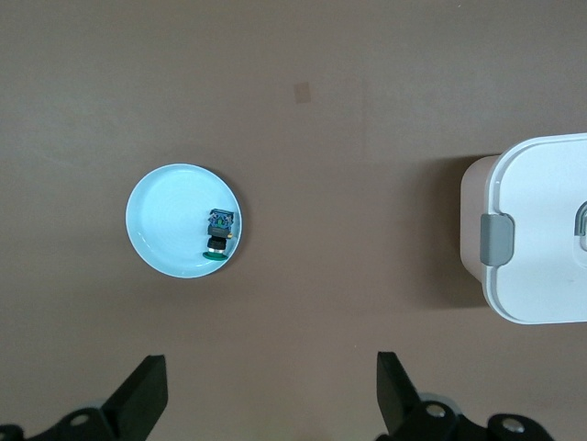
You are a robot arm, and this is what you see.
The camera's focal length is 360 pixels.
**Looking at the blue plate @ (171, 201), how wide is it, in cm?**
I'd put it at 18.6 cm.

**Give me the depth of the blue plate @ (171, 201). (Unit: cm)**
Close to 58.1 cm.

